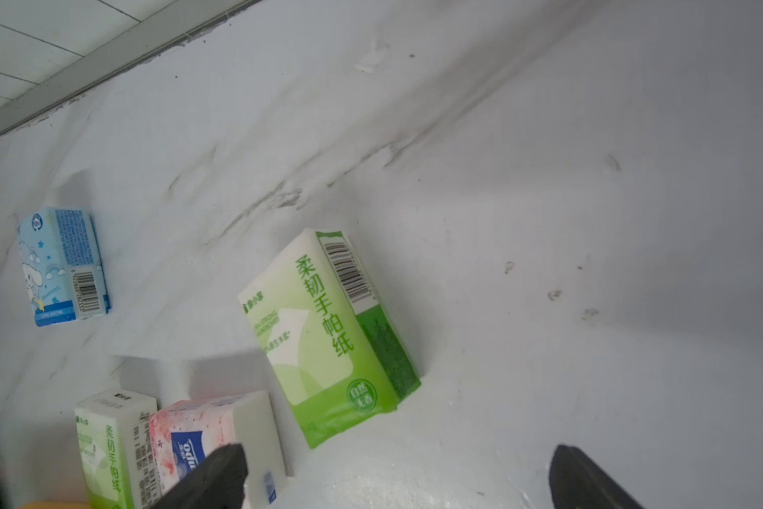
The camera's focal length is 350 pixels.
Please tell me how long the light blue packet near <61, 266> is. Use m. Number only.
0.072

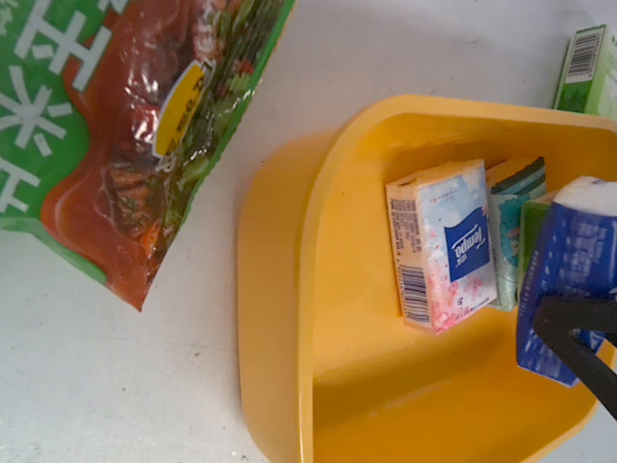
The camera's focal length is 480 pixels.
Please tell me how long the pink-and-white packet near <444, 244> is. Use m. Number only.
0.075

